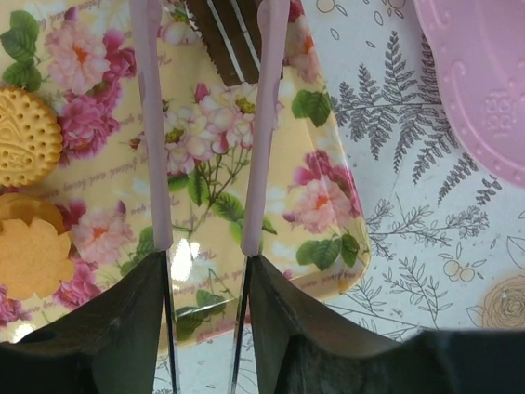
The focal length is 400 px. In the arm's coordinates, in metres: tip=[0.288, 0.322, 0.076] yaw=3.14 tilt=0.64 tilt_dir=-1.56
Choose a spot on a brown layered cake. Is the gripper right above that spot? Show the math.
Brown layered cake: at (222, 4)
Going straight down, the gripper lands at: (209, 218)
Offset right in the image ≈ 0.007 m
Offset up in the image ≈ 0.096 m
Image right, in the arm's axes = (cos(yaw), sin(yaw)) = (cos(3.14), sin(3.14)) = (-1.000, 0.002)
Image up, in the arm's axes = (-sin(yaw), cos(yaw)) = (-0.002, -1.000)
Move = offset right × image right + offset up × image up = 0.007 × (-1.000, 0.002) + 0.096 × (-0.002, -1.000) = (-0.007, -0.096) m
Target = tip + move = (0.288, 0.322) + (-0.007, -0.096) = (0.281, 0.226) m
Length of the move = √((-0.007)² + (-0.096)²) = 0.096 m
Lined up (within 0.02 m)? 0.096 ≥ 0.02, so no
